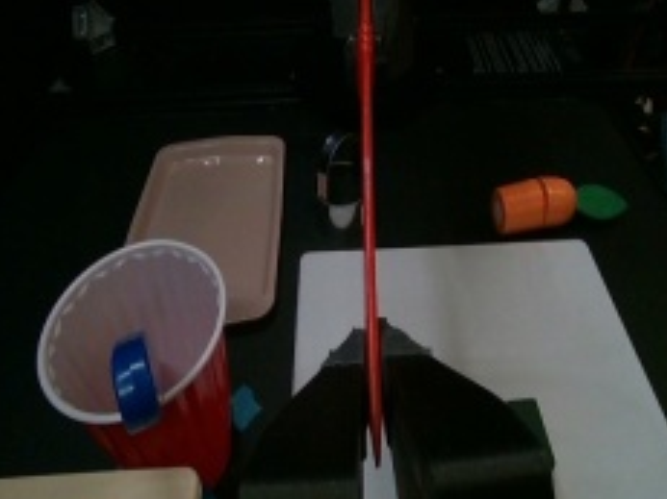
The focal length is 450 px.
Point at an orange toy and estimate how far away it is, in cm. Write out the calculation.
Position in the image: (529, 206)
Opposite edges: (491, 212), (576, 195)
Size in pixels = sqrt((576 - 491)^2 + (212 - 195)^2) = 87 px
Real size ≈ 8.4 cm
Distance = focal length * real size / size in pixels = 450 * 8.4 / 87 = 43.4 cm
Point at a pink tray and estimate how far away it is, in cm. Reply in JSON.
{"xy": [220, 200], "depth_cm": 51.8}
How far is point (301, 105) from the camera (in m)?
0.646
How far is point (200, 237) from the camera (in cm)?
47.9
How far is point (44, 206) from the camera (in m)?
0.534
